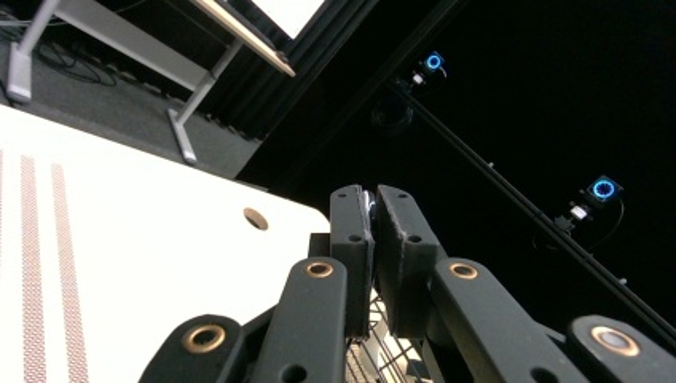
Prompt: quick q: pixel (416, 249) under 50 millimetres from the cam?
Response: No.

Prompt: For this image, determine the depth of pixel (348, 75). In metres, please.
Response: Around 1.614 metres.

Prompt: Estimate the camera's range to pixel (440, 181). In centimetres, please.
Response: Around 147.6 centimetres.

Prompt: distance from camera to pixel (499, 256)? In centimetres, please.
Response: Around 127.0 centimetres.

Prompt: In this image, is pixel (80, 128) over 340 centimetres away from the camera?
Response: No.

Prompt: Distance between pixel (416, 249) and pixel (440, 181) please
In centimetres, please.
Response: Around 146.3 centimetres.

